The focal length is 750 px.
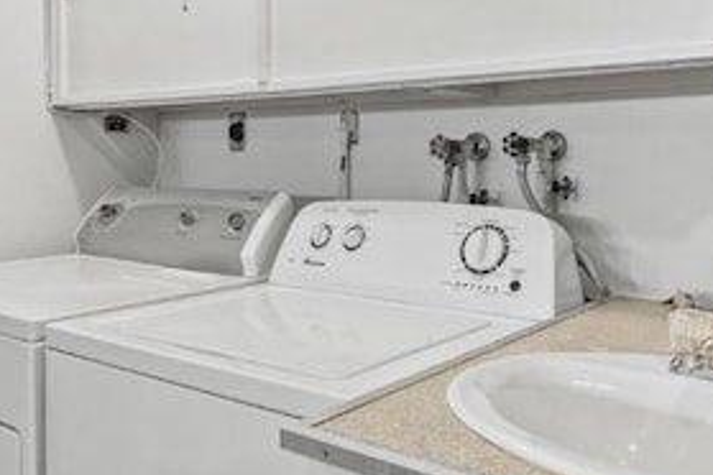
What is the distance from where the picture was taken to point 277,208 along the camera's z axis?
1983mm

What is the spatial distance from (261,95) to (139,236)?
65 cm

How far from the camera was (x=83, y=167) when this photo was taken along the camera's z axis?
2541 mm

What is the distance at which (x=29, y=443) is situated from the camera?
59.2 inches

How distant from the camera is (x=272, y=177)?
235 centimetres

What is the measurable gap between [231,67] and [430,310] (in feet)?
2.70

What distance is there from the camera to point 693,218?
5.21ft

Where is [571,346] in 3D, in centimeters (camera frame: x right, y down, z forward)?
(36, 18, 127)

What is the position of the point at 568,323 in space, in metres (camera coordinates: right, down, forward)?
(0.41, 0.16, 1.44)

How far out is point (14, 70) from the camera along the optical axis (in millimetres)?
2326

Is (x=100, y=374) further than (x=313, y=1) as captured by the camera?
No

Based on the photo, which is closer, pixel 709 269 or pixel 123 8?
pixel 709 269

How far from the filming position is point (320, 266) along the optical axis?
1.78 m

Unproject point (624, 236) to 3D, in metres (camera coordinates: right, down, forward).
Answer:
(0.61, -0.01, 1.68)

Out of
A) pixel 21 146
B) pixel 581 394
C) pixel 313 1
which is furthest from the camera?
pixel 21 146

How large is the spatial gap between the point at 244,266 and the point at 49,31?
3.67 ft

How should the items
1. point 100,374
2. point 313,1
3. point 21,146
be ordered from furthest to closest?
point 21,146 > point 313,1 > point 100,374

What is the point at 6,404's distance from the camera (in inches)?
60.8

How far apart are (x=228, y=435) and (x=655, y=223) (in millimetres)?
1022

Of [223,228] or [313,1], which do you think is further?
[223,228]

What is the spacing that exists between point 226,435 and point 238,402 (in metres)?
0.06

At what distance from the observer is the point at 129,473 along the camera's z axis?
1.35 meters

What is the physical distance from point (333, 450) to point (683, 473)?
0.51 metres
